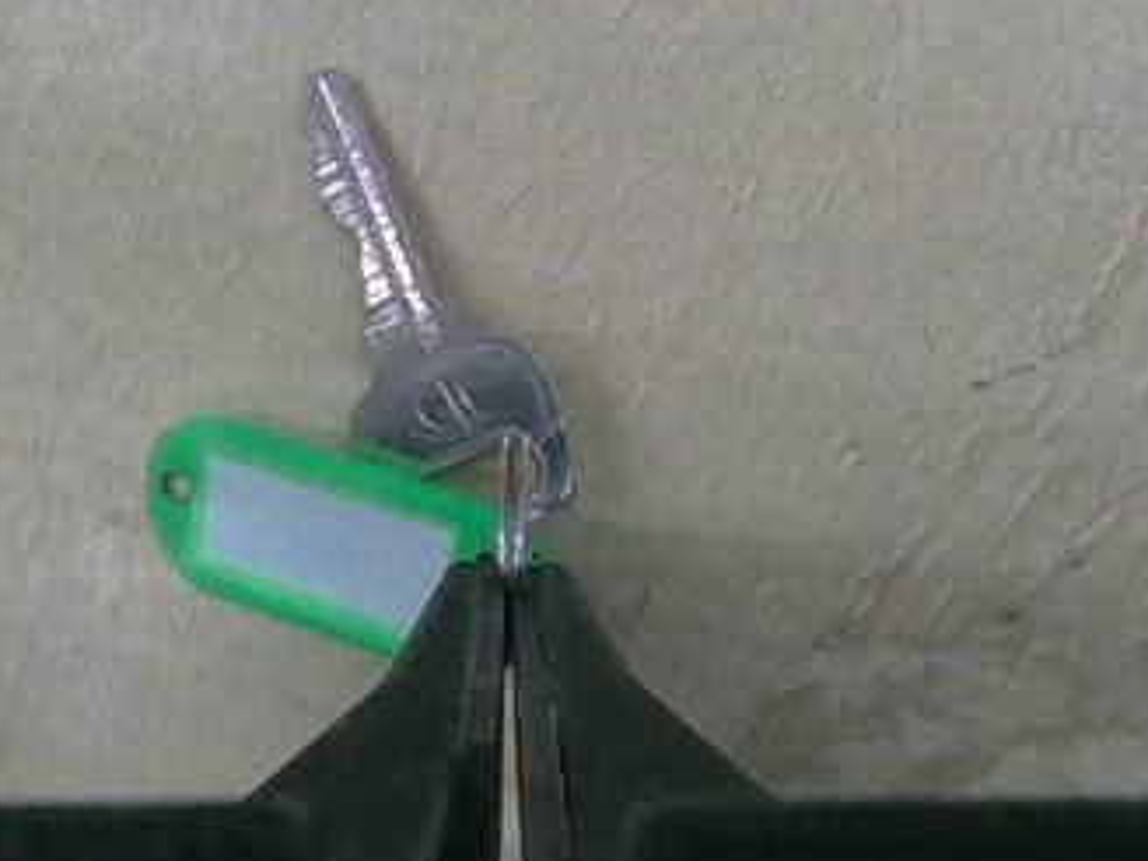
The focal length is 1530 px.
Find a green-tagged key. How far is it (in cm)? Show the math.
Pixel: (313, 533)
Edge pixels: (283, 621), (340, 452)
Span in pixels = sqrt((340 - 283)^2 + (621 - 452)^2) = 178 px
Physical span ≈ 2.0 cm
Depth = focal length * physical span / span in pixels = 1530 * 2.0 / 178 = 17.2 cm
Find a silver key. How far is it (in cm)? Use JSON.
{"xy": [456, 393], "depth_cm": 16.5}
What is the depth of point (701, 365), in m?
0.17
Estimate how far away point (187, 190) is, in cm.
16.8
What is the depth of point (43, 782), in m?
0.18
